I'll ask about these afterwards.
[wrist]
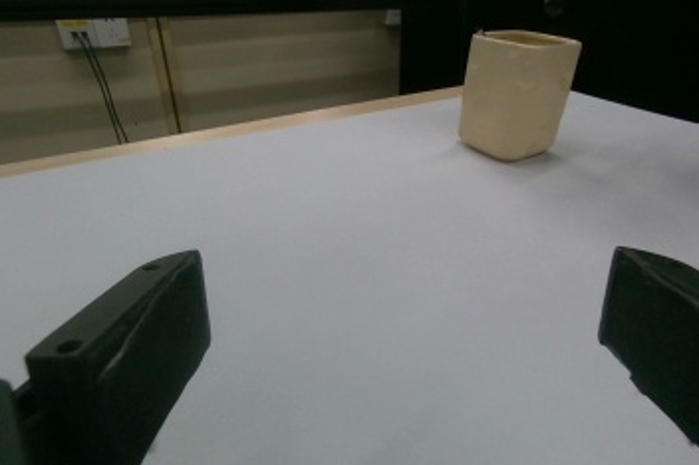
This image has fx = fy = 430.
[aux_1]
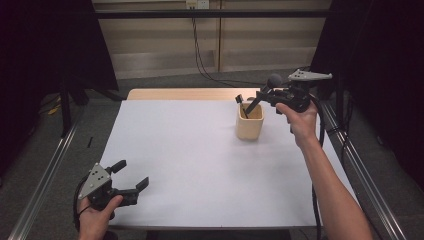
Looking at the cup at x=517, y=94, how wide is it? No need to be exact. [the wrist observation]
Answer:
Just about 4 inches.
